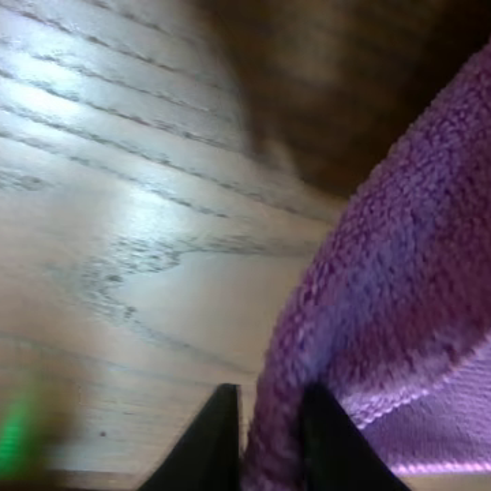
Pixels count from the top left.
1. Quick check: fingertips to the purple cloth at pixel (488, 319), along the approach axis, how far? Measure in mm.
27 mm
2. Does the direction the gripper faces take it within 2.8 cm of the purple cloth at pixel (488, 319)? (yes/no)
No
